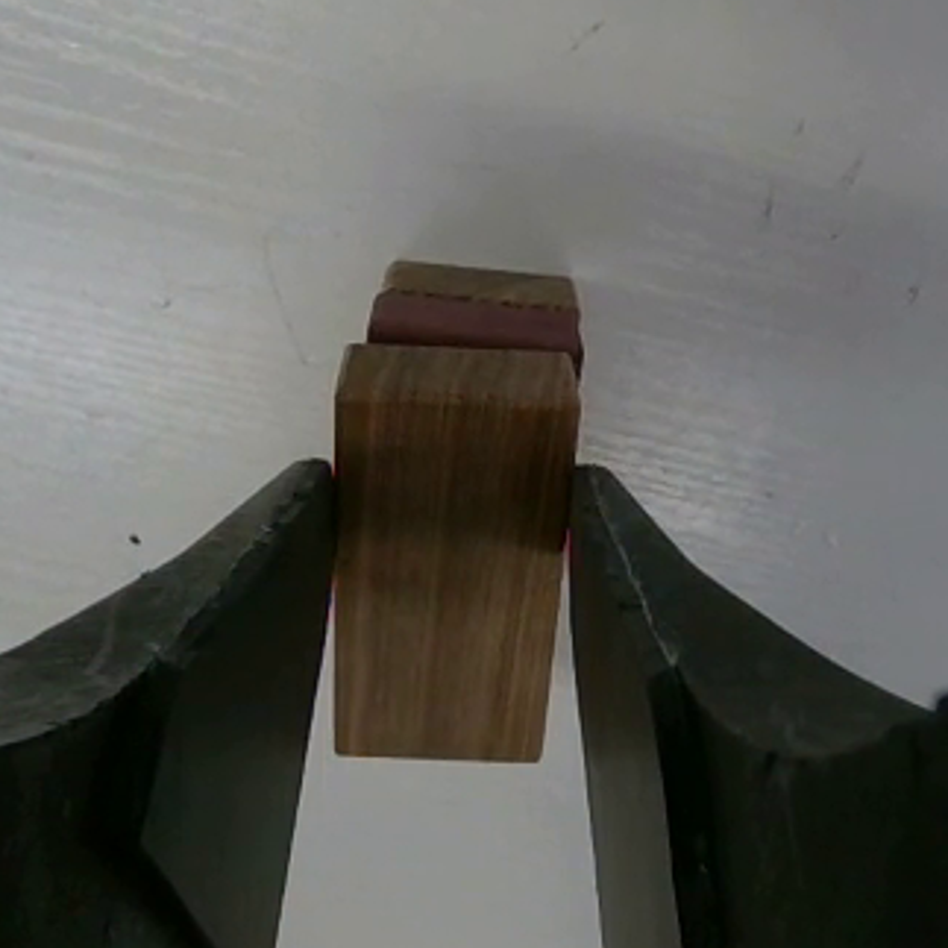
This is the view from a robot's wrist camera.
Question: How far is the brown block located at (x=456, y=441) from where the fingertips are? No need to be exact. Say it as you would aloud.
Answer: sixteen millimetres

